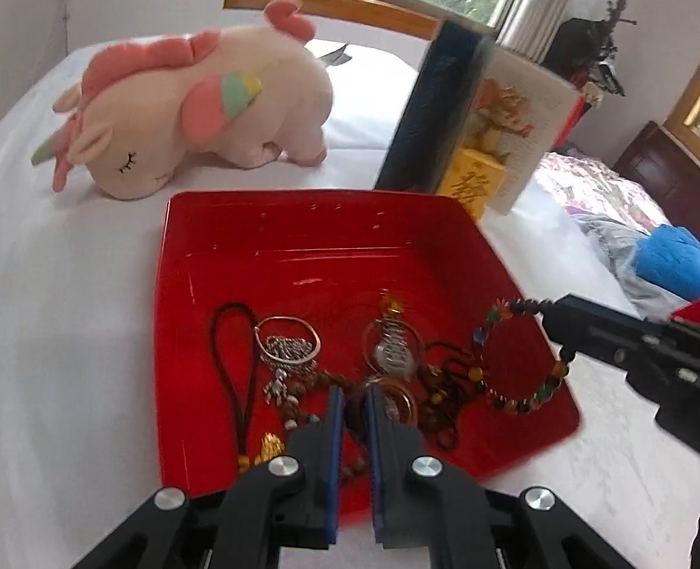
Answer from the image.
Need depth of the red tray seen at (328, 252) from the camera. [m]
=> Roughly 0.330 meters
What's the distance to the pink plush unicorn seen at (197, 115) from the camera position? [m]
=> Roughly 0.265 meters
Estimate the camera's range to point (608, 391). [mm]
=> Roughly 304 millimeters
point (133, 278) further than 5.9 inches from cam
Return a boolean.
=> True
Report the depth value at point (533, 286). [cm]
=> Roughly 38.1 centimeters
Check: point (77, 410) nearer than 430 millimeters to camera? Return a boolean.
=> True
